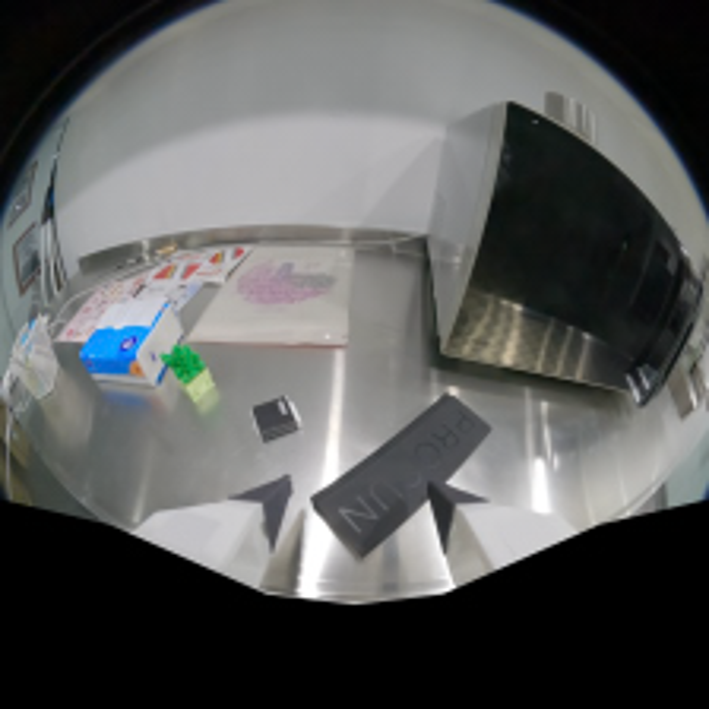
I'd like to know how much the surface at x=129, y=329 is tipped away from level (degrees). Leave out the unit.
1

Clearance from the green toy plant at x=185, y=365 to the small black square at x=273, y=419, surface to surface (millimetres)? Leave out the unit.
65

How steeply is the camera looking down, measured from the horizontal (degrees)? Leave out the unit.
45

